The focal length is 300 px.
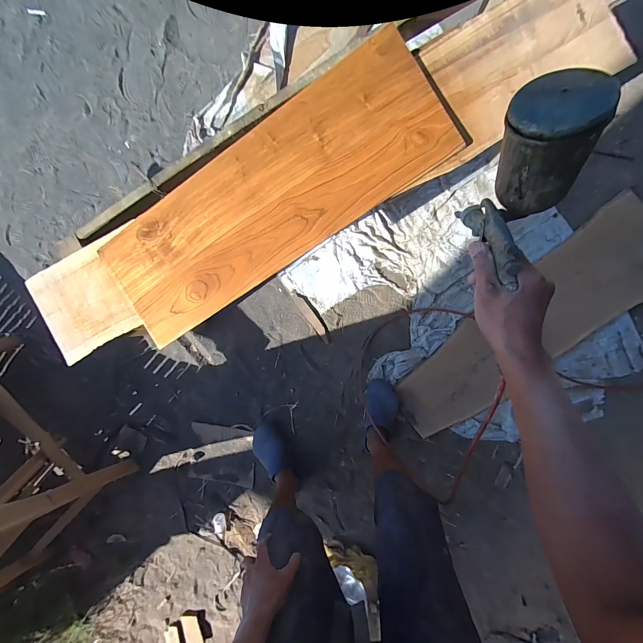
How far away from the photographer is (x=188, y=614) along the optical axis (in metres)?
1.220

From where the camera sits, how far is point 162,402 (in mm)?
1172

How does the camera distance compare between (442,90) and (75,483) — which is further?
(75,483)

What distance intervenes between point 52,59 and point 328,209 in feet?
4.059

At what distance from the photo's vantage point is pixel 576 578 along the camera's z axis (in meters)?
0.280

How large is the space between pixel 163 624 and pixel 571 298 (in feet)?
6.538

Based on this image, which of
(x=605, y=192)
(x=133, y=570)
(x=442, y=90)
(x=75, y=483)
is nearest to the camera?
(x=442, y=90)

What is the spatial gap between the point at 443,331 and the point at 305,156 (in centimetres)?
70.5

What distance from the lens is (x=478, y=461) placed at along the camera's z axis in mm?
1060

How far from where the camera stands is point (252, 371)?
3.642 feet

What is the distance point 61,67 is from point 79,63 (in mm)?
71

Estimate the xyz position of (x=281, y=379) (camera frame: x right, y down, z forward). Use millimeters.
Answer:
(-146, 212, 1096)

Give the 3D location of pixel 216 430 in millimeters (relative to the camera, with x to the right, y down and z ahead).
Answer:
(-400, 418, 1154)

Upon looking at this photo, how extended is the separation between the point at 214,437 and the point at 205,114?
113.8cm

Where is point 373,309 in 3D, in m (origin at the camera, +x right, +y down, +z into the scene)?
(0.177, -0.042, 1.028)

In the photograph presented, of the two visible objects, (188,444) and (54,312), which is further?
(188,444)

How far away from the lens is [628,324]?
0.944m

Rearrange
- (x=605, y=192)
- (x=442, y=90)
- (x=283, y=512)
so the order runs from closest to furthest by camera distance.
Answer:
(x=442, y=90) < (x=283, y=512) < (x=605, y=192)

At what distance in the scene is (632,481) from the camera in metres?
0.930

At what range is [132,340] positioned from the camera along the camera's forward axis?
1128 millimetres

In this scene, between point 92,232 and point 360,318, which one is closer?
point 92,232

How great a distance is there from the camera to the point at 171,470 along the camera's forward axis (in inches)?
47.88

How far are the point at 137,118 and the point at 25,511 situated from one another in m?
1.297
